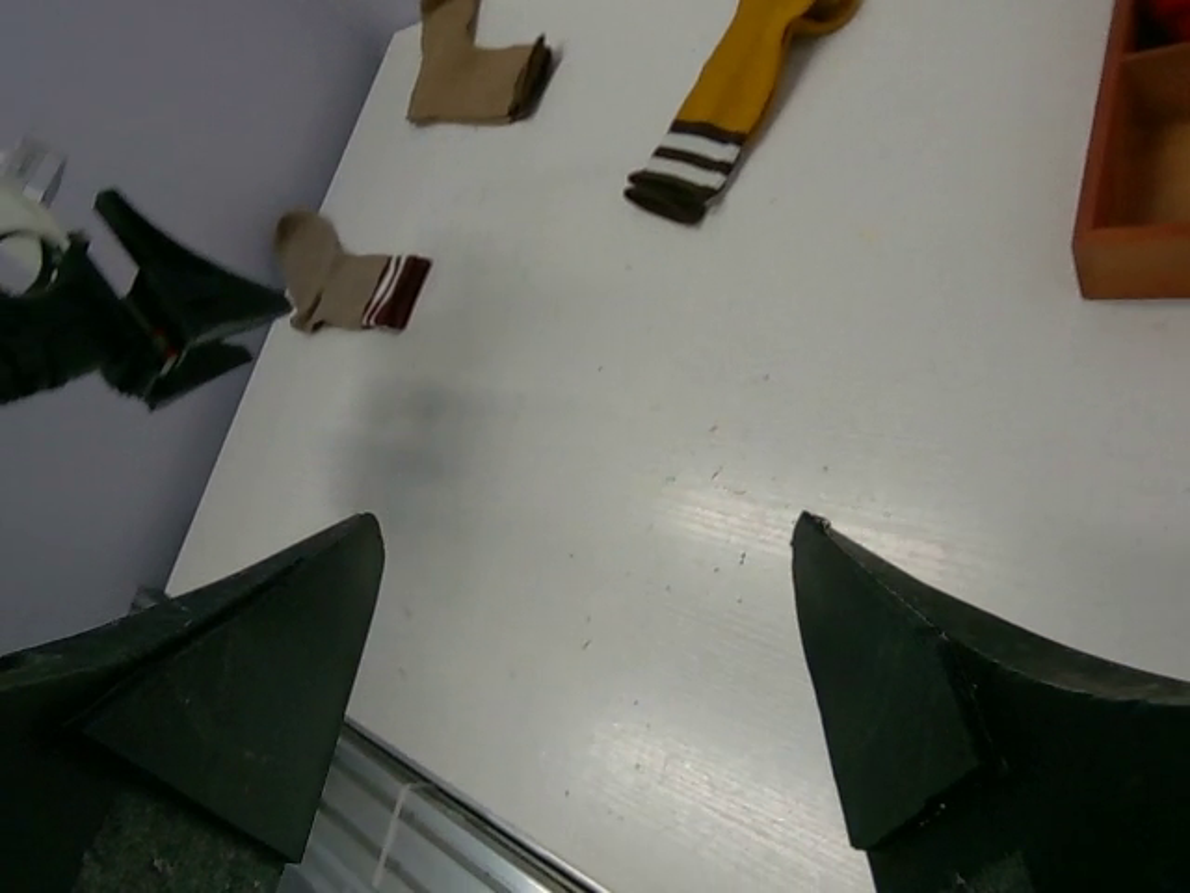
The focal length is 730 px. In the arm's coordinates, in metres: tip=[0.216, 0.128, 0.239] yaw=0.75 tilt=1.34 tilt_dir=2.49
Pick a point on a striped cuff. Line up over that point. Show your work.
Striped cuff: at (688, 172)
Going straight down, the gripper lands at: (916, 656)
Error right in the picture: about -0.093 m
Error up in the picture: about 0.319 m
Picture right, in the arm's axes = (cos(yaw), sin(yaw)) = (cos(0.75), sin(0.75)) = (0.732, 0.682)
Picture up, in the arm's axes = (-sin(yaw), cos(yaw)) = (-0.682, 0.732)
Move = error right * picture right + error up * picture up = -0.093 * (0.732, 0.682) + 0.319 * (-0.682, 0.732) = (-0.286, 0.170) m
Goal = tip + move = (0.216, 0.128) + (-0.286, 0.170) = (-0.070, 0.298) m
Distance to move = sqrt((-0.286)^2 + 0.170^2) = 0.333 m
Lined up already (within 0.02 m)? 0.333 >= 0.02, so no
